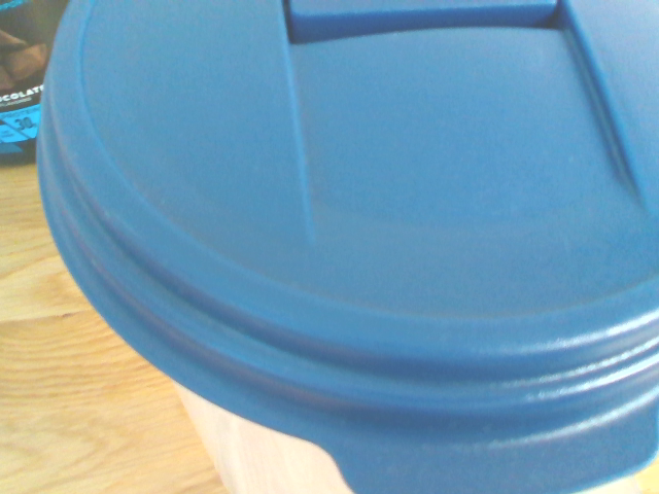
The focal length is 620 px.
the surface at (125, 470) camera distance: 268 millimeters
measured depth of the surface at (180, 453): 273 millimeters
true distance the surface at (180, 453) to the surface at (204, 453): 10 millimeters
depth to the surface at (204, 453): 273 millimeters
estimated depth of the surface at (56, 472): 266 millimeters
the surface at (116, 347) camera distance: 300 millimeters
